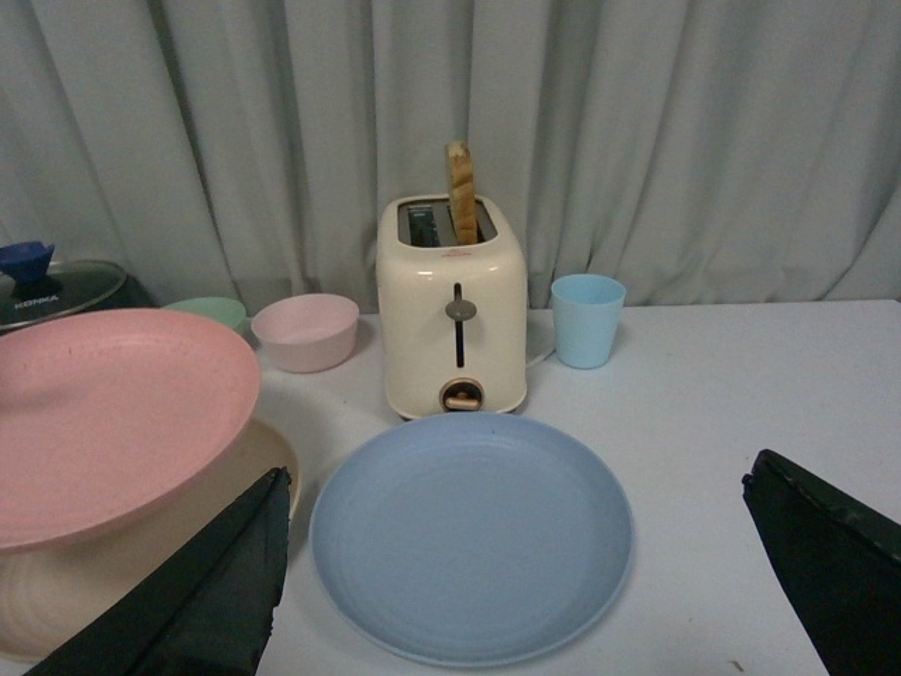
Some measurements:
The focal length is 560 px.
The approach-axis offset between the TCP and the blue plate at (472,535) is 207 mm.
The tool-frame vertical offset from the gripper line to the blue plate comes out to 254 mm down.
